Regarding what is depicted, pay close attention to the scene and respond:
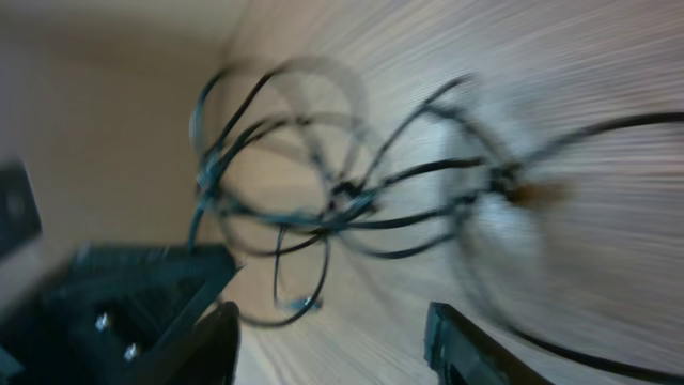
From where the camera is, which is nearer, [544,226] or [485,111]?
[544,226]

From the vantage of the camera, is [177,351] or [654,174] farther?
[654,174]

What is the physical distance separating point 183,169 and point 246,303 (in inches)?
18.16

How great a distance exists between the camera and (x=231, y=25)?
821mm

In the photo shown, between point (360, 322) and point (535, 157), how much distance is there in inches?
7.90

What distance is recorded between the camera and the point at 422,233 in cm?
25.0

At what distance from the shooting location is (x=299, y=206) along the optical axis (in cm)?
43.1

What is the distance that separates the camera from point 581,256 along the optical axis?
0.161m

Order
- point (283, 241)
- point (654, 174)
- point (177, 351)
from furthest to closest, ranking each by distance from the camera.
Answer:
point (283, 241) → point (654, 174) → point (177, 351)

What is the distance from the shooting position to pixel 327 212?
369mm

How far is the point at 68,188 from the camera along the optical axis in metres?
0.781

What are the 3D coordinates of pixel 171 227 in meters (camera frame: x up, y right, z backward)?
(-0.091, -0.426, -0.882)

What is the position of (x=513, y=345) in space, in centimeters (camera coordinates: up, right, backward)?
(-8.3, 9.5, -18.6)

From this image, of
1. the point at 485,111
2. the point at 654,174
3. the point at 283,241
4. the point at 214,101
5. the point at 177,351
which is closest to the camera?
the point at 177,351

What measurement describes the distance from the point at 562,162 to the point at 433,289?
0.115 meters

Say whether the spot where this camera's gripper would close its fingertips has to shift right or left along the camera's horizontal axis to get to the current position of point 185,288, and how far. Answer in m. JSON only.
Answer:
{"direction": "left", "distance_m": 0.074}

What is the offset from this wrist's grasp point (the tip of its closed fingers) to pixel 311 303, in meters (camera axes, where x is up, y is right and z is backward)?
(-0.089, -0.030, -0.291)

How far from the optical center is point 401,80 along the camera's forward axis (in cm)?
28.2

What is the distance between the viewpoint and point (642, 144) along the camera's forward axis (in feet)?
0.475

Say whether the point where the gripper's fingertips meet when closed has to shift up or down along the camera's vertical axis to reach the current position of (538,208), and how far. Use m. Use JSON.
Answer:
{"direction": "up", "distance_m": 0.026}

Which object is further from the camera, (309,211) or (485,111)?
(309,211)

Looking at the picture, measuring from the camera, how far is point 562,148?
172 mm

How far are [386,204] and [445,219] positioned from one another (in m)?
0.063

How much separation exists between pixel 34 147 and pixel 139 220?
0.861 feet

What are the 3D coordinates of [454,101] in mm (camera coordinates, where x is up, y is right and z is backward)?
(61, 78, -233)

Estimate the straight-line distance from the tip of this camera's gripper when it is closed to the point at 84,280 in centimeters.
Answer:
12.7

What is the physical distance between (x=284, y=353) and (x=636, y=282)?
39.0 cm
